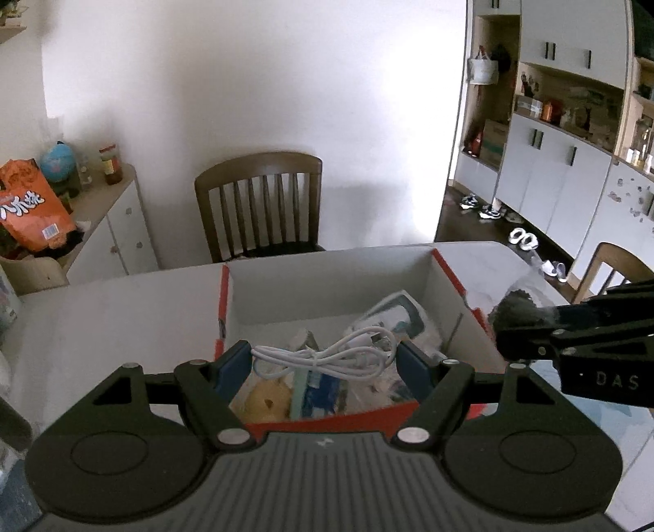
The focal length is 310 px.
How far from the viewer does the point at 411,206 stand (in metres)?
1.316

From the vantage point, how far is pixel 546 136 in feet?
5.341

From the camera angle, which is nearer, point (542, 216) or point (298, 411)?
point (298, 411)

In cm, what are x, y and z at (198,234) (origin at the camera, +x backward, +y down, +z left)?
(-114.4, -14.8, 49.8)

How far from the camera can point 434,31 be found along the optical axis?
841mm

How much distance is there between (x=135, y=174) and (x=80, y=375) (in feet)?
2.776

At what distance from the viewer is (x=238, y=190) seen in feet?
3.373

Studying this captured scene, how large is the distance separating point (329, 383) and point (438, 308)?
0.608ft

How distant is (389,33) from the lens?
83.0 cm

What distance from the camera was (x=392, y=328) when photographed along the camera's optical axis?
0.353 metres

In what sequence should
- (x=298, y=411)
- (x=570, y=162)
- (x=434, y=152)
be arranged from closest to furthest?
(x=298, y=411) < (x=434, y=152) < (x=570, y=162)

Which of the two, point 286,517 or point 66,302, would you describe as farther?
point 66,302

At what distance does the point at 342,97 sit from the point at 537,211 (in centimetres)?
186.0

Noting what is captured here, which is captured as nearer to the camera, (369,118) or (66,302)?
(66,302)

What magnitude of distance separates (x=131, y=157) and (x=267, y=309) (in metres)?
0.904

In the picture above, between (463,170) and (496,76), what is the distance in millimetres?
1042

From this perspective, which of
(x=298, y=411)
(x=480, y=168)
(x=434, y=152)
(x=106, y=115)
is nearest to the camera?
(x=298, y=411)

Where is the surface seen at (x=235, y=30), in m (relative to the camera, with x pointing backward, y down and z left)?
(-0.729, -0.776, 0.283)

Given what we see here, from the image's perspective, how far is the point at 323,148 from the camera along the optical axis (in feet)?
3.505

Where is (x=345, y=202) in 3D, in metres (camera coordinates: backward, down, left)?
(-1.226, -0.283, -0.090)

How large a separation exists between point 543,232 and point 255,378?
2.392 metres

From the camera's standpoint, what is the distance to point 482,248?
1.980 feet

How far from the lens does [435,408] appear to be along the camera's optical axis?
0.069 meters
